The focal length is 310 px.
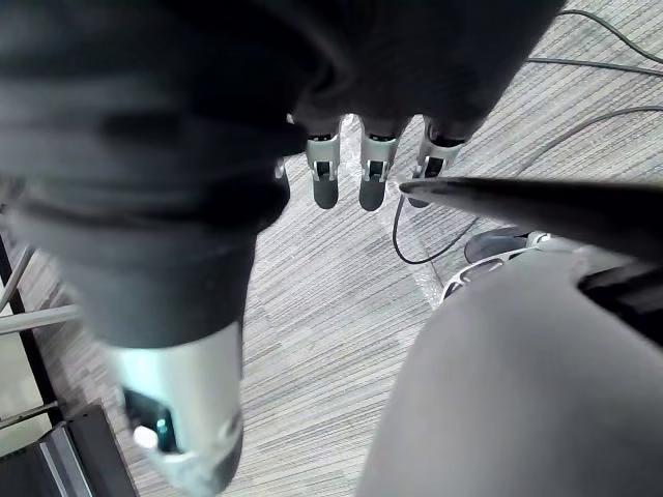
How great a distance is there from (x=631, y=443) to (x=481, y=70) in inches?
3.39

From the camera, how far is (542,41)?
1.673 feet

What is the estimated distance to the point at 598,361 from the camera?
0.267 ft

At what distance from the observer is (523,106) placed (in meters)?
0.531

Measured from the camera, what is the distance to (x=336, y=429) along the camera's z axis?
723 millimetres

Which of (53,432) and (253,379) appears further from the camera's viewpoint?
(53,432)

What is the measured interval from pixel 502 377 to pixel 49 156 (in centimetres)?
11.8

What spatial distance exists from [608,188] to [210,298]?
0.068 metres

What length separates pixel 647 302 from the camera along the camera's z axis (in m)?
0.085

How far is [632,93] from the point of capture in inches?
18.54

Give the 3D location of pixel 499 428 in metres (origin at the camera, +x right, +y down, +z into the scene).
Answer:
(0.048, 0.046, 0.086)

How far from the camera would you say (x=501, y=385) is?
0.308 ft

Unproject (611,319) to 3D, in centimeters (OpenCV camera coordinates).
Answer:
(8.3, 1.7, 9.0)

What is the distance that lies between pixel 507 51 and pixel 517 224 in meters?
0.036

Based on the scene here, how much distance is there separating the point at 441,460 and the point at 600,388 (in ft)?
0.152

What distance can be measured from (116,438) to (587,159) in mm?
1499

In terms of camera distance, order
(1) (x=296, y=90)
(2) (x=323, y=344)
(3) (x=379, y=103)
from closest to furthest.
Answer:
(1) (x=296, y=90), (3) (x=379, y=103), (2) (x=323, y=344)

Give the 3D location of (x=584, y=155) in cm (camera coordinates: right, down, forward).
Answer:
(42.1, -17.0, 50.1)

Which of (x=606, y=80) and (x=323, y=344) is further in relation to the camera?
(x=323, y=344)

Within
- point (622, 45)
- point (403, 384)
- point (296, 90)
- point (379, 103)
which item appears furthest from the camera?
point (622, 45)

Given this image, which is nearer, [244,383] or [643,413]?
[643,413]

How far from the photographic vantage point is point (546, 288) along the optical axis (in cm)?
11.8

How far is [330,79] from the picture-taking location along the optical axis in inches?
2.49
